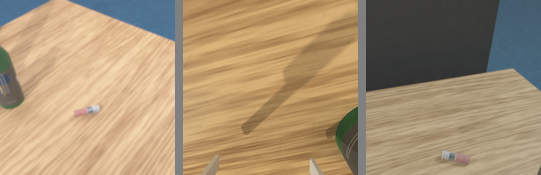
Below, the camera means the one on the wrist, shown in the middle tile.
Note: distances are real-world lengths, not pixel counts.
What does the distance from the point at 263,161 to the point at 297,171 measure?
0.040 meters

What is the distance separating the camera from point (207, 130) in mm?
145

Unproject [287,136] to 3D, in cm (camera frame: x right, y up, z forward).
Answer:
(1.7, -4.8, 14.7)

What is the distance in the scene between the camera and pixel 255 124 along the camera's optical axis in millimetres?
142

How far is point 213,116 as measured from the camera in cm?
13.9

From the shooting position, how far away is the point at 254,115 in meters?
0.138

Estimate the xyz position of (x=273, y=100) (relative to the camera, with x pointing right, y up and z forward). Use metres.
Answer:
(0.003, -0.012, 0.133)

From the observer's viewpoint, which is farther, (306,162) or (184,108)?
(306,162)

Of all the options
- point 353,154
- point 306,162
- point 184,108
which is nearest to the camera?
point 353,154

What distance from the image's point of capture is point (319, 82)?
12.7 centimetres

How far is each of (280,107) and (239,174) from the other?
0.096 m

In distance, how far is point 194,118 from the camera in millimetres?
140

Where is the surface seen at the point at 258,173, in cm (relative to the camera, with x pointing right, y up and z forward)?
(-1.3, -9.5, 16.5)

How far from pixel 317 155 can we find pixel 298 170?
0.092 feet

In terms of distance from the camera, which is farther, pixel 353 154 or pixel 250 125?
pixel 250 125

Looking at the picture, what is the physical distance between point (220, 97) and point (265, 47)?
0.059 meters

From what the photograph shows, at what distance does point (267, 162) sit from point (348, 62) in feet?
0.414

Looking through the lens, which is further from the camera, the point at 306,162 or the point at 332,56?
the point at 306,162

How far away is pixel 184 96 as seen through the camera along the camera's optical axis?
0.132 meters

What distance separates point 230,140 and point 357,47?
0.139 m

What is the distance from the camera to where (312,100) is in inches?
5.23

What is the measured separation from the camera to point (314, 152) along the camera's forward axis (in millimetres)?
154

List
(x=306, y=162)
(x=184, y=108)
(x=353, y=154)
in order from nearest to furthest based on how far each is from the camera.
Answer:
(x=353, y=154) < (x=184, y=108) < (x=306, y=162)
